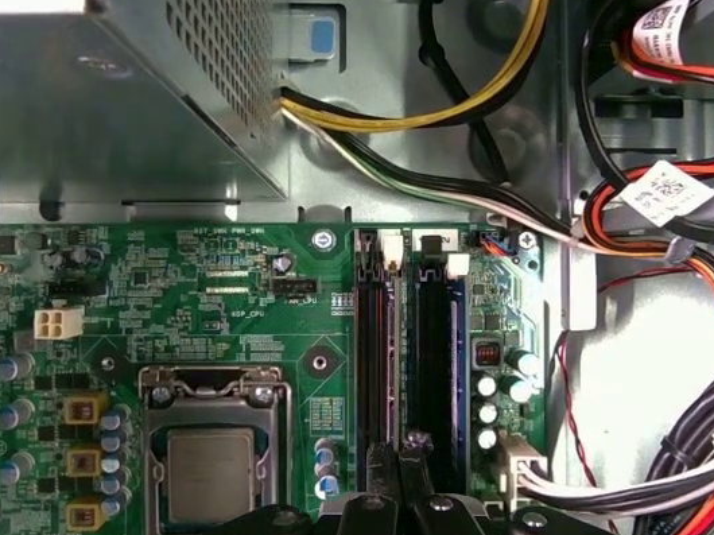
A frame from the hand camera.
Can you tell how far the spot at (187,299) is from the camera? Roughly 19.0 cm.
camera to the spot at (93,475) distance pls Roughly 18.2 cm.
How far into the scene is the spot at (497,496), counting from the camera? Roughly 18.0 cm.
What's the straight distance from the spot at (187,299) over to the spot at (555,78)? Roughly 16.0 cm.
